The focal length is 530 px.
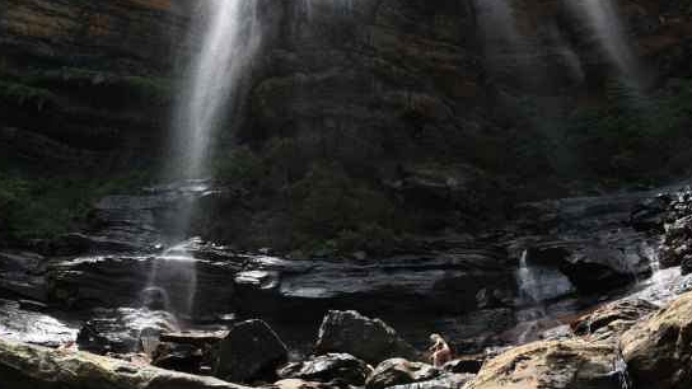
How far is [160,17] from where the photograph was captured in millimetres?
30810

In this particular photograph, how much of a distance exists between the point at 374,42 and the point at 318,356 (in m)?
19.0

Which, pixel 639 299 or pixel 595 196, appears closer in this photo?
pixel 639 299

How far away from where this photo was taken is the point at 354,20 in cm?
2525

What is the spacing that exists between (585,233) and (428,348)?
798cm

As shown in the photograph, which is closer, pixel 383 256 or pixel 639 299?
pixel 639 299

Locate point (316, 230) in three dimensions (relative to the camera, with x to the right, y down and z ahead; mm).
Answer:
(-1099, 1331, 19501)

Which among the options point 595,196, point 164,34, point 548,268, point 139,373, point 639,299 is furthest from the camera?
point 164,34

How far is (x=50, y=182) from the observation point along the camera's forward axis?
23.3m

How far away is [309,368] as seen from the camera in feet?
27.0

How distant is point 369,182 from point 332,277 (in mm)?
7954

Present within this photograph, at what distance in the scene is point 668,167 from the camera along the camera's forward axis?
22307mm

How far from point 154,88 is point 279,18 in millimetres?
7688

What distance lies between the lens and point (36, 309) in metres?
12.7

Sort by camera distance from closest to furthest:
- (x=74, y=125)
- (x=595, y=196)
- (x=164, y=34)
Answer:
(x=595, y=196)
(x=74, y=125)
(x=164, y=34)

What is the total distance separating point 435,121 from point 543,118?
7.21 metres

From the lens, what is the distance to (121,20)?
96.9ft

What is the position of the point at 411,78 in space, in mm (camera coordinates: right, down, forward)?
(3148, -5598, 25630)

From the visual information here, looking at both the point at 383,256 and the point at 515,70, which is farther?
the point at 515,70

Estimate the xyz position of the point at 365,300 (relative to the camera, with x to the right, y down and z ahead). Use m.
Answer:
(0.53, 2.85, 14.28)

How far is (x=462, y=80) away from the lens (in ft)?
90.7

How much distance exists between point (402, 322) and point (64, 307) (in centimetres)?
870

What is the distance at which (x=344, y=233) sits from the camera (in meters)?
18.3
